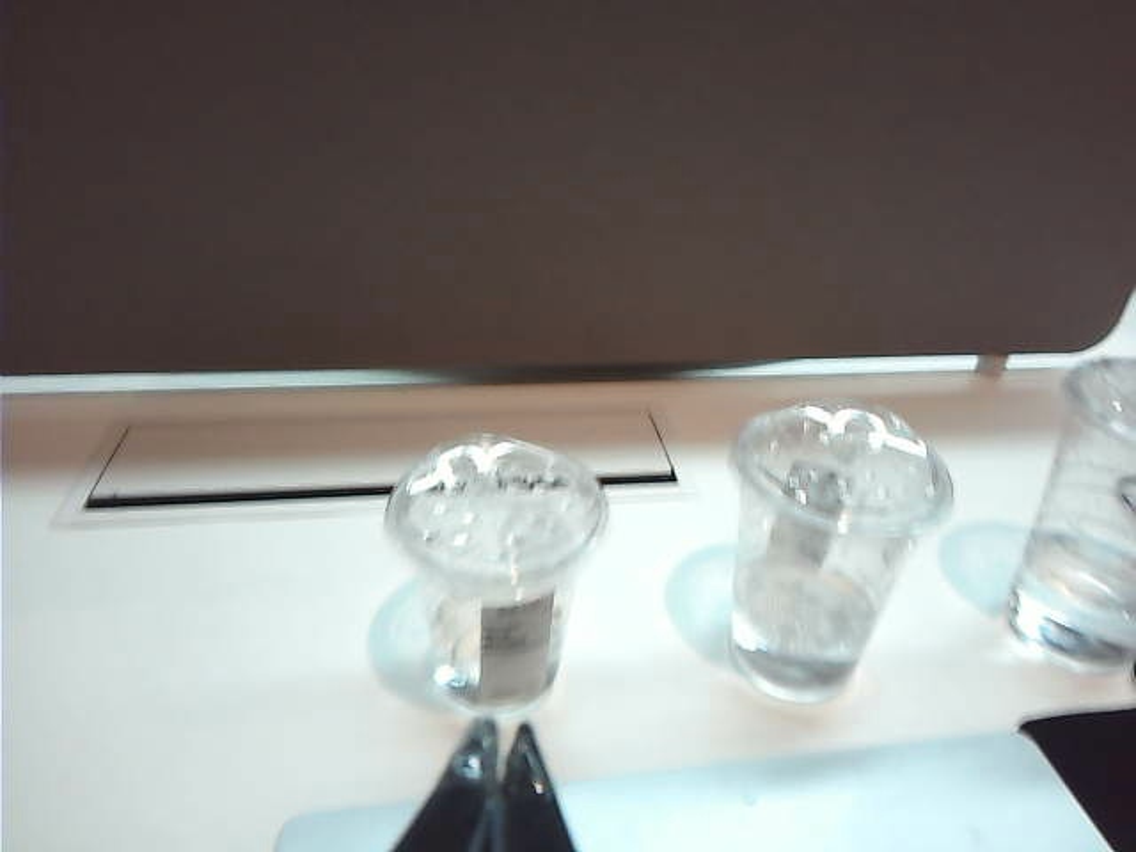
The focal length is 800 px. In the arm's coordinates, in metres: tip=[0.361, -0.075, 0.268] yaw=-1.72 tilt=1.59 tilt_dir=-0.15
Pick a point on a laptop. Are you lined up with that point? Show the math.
Laptop: pixel (710, 804)
Where the gripper would land if lowered vertically: below the picture
Gap right in the picture: about 0.069 m
Gap up in the picture: about 0.155 m
Picture right, in the arm's axes = (cos(yaw), sin(yaw)) = (cos(-1.72), sin(-1.72)) = (-0.149, -0.989)
Picture up, in the arm's axes = (-sin(yaw), cos(yaw)) = (0.989, -0.149)
Move = gap right * picture right + gap up * picture up = 0.069 * (-0.149, -0.989) + 0.155 * (0.989, -0.149) = (0.143, -0.091) m
Target = tip + move = (0.361, -0.075) + (0.143, -0.091) = (0.504, -0.166) m
Distance to move = sqrt(0.143^2 + (-0.091)^2) = 0.169 m
Lined up (within 0.02 m)? 0.169 >= 0.02, so no
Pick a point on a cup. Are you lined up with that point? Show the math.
Cup: pixel (499, 568)
Where the gripper would land if lowered vertically: below the picture
Gap right in the picture: about -0.021 m
Gap up in the picture: about 0.193 m
Picture right, in the arm's axes = (cos(yaw), sin(yaw)) = (cos(-1.72), sin(-1.72)) = (-0.149, -0.989)
Picture up, in the arm's axes = (-sin(yaw), cos(yaw)) = (0.989, -0.149)
Move = gap right * picture right + gap up * picture up = -0.021 * (-0.149, -0.989) + 0.193 * (0.989, -0.149) = (0.194, -0.008) m
Target = tip + move = (0.361, -0.075) + (0.194, -0.008) = (0.555, -0.083) m
Distance to move = sqrt(0.194^2 + (-0.008)^2) = 0.194 m
Lined up (within 0.02 m)? 0.194 >= 0.02, so no
